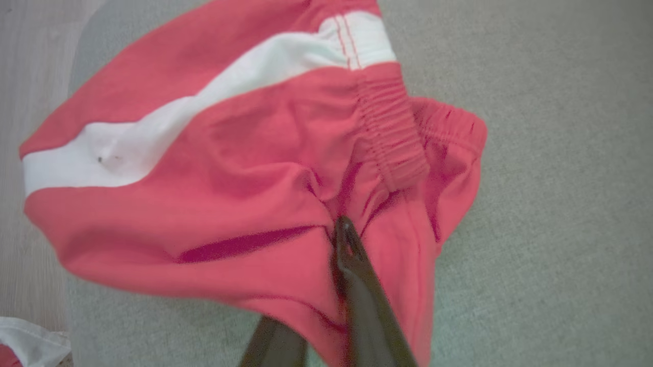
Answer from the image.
In this image, the depth of point column 569, row 349 is roughly 18.6cm.
The camera's distance to point column 527, row 280 comes out to 19.2cm.
In this image, the depth of point column 601, row 324 is roughly 19.6cm.
The distance from the camera to point column 560, row 328 is 19.0cm.
Point column 550, row 290 is at a depth of 19.3cm.
distance from point column 527, row 280 to point column 601, row 324 is roughly 8.0cm
